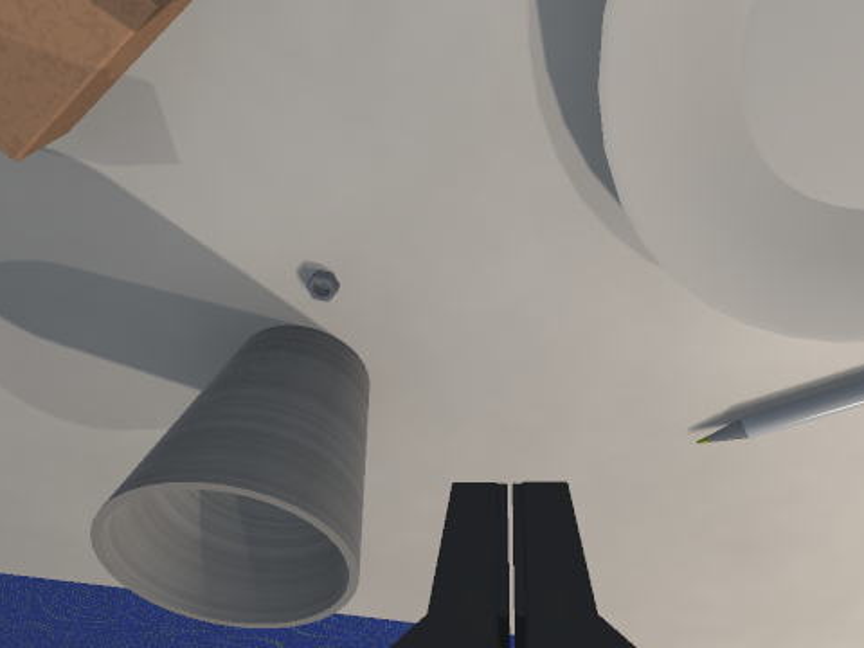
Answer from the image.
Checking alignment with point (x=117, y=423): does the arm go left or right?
left
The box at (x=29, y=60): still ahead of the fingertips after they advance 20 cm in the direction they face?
No.
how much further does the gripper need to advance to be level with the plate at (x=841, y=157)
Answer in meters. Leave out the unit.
0.110
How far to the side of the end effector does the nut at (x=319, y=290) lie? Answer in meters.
left: 0.066
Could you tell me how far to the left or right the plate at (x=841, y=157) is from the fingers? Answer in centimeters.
right: 10.0
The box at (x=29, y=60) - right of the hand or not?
No.
